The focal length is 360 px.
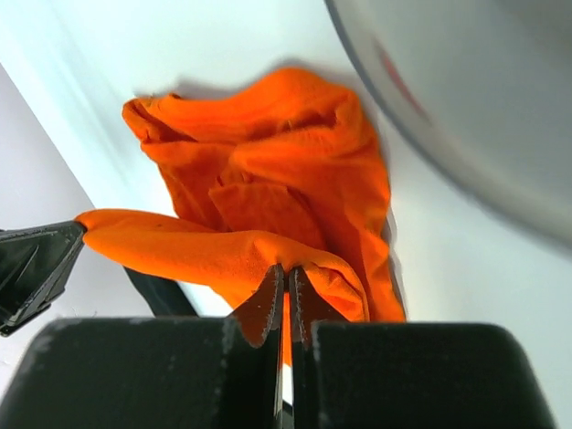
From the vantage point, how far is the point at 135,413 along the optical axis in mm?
36

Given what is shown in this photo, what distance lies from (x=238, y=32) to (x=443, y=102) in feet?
0.406

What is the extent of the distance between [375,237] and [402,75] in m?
0.085

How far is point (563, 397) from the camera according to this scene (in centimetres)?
18.9

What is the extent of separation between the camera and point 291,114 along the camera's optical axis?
20.0 centimetres

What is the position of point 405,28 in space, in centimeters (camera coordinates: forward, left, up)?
(14.5, -4.8, 7.4)

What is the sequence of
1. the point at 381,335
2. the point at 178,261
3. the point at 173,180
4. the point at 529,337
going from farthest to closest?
the point at 173,180 → the point at 178,261 → the point at 529,337 → the point at 381,335

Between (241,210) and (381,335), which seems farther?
(241,210)

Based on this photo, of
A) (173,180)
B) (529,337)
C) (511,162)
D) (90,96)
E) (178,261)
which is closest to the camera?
(511,162)

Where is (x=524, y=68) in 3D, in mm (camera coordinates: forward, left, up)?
(125, -83, 51)

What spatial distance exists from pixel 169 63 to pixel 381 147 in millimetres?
180

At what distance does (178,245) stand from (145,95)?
0.163m

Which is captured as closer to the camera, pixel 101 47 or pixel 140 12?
pixel 140 12

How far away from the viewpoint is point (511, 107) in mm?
134

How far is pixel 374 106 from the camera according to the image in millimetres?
174

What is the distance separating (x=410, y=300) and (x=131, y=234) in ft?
0.627

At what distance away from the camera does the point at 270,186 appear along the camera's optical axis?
0.233 m

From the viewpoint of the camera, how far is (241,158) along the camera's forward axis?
242 mm

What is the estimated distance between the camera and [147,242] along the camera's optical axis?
9.60 inches

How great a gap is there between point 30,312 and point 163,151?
160mm

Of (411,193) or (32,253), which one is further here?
(32,253)

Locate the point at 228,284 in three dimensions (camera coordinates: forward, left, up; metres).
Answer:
(0.226, 0.036, -0.044)

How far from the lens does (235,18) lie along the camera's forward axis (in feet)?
0.669
